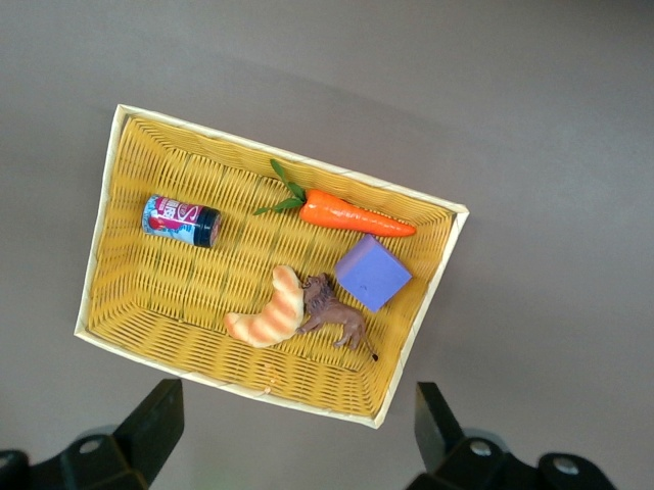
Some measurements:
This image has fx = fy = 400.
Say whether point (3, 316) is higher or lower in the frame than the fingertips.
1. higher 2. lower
1
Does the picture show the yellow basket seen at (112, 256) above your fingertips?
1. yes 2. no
1
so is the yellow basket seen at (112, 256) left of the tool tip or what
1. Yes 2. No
1
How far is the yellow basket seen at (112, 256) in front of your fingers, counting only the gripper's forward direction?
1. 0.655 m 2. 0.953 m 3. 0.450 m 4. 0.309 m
4
